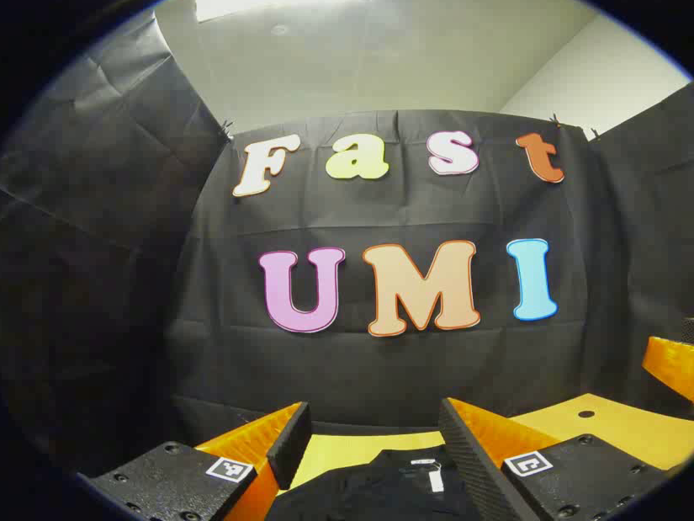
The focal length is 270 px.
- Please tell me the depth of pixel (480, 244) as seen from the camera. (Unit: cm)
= 73.2
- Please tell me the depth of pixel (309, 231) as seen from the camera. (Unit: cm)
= 87.3
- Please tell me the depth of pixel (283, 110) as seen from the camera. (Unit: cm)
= 190.7
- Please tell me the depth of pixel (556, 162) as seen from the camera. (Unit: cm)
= 71.8
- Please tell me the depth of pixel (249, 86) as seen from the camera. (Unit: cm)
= 158.2
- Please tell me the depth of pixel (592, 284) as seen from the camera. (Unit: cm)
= 58.0
